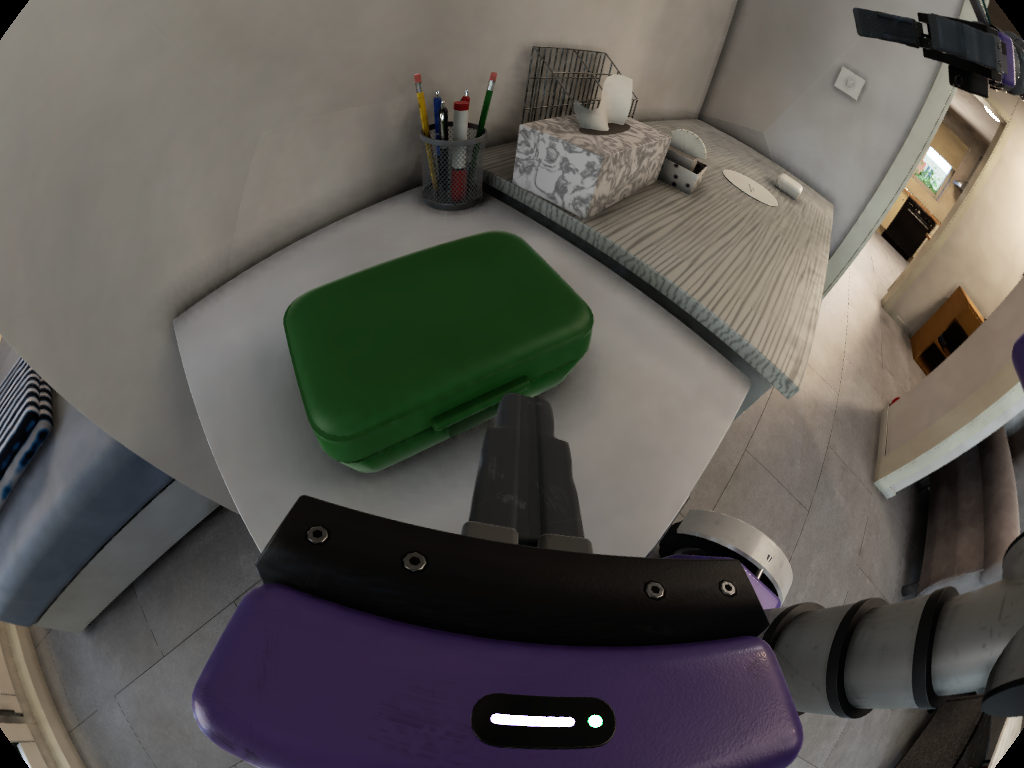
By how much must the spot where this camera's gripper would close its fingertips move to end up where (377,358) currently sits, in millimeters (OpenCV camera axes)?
(-84, -32, 61)

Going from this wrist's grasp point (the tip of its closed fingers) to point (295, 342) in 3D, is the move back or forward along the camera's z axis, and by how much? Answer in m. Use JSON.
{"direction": "forward", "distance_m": 0.063}

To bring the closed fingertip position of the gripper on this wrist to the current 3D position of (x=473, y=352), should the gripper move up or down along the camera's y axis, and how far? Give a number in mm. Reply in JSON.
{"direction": "up", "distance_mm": 36}

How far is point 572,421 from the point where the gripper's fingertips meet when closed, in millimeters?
145

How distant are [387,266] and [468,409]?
128 mm

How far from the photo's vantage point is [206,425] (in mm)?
245

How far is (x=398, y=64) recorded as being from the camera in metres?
0.307

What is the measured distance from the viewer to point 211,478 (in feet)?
1.627

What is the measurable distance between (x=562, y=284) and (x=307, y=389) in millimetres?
190

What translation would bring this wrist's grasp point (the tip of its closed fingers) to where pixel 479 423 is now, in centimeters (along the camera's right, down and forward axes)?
(-2.6, 1.0, 10.0)

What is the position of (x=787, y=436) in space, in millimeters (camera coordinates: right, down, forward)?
(1059, 202, 1147)

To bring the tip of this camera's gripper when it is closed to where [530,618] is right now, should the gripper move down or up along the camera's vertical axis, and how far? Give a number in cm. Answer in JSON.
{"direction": "down", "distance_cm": 1.9}

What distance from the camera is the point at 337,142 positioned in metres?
0.336

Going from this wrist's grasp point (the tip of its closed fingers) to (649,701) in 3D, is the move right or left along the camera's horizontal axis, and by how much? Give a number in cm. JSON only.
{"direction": "right", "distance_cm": 1.6}

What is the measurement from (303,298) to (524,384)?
17.1 cm

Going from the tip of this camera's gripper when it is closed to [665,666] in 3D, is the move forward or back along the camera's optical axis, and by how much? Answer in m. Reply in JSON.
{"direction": "back", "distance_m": 0.110}

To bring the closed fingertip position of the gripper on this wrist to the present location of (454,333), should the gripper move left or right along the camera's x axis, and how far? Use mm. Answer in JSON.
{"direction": "left", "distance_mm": 39}

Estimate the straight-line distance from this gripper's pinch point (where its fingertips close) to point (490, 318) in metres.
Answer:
0.107

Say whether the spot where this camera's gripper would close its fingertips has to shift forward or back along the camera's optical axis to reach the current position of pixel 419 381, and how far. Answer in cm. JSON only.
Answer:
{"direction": "forward", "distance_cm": 5.5}

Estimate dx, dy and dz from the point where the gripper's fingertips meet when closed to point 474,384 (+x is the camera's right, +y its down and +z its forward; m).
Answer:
(-0.026, -0.017, 0.066)
